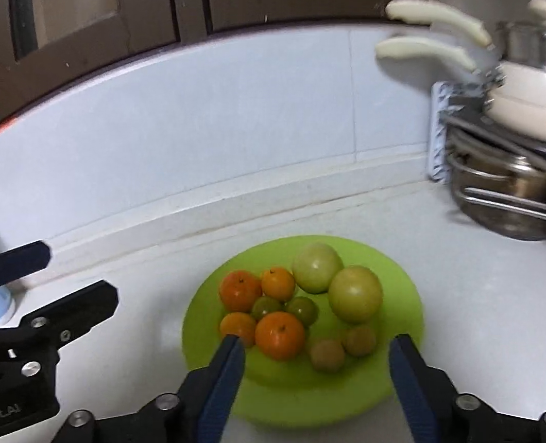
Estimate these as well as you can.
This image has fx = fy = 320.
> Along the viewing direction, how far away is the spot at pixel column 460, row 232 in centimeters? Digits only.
36.3
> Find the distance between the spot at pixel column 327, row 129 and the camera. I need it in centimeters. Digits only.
43.3
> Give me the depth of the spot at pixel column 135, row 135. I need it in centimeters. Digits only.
38.1
